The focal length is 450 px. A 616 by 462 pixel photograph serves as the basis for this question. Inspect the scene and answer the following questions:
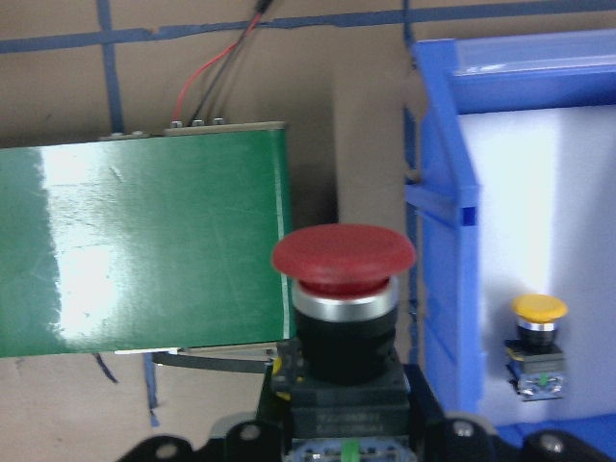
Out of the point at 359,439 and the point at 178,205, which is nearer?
the point at 359,439

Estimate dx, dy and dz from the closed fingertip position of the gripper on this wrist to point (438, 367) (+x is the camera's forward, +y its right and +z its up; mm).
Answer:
(175, 84, -44)

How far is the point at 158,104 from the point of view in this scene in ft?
1.185

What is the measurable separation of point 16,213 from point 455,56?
1.045 ft

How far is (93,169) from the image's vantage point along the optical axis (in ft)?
0.994

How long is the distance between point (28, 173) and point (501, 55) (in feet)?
1.082

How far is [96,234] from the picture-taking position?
0.312 meters

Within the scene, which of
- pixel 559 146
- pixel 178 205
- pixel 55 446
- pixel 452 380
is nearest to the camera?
pixel 452 380

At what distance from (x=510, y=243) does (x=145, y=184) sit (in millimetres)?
277

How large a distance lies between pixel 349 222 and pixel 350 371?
10.15 inches

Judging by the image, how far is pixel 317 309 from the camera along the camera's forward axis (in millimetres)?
126

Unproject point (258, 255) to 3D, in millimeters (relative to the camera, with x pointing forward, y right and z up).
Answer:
(317, -36, -17)

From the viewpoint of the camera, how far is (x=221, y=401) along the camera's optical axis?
0.412m

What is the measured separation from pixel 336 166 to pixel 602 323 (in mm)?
253

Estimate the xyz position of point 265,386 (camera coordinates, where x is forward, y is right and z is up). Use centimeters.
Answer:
(14.2, -1.4, -4.9)

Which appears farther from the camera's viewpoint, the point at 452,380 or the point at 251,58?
the point at 251,58

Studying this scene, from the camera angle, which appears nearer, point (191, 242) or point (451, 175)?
point (451, 175)

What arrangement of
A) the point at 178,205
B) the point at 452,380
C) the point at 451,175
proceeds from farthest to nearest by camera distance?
the point at 178,205
the point at 452,380
the point at 451,175

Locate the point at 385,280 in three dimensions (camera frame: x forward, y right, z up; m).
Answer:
(0.132, 0.022, -0.015)

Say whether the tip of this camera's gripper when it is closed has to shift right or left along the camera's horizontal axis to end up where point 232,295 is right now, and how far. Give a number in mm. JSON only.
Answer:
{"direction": "left", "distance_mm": 67}

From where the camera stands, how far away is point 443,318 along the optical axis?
0.316m

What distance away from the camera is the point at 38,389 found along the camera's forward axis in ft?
1.341

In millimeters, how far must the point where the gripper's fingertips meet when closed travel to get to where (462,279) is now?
117

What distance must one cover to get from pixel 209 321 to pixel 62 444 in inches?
9.11

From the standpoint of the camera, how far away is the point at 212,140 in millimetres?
299

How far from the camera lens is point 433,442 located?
11.1 cm

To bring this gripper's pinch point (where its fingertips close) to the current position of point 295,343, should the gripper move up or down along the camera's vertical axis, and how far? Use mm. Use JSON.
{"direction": "up", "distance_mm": 22}
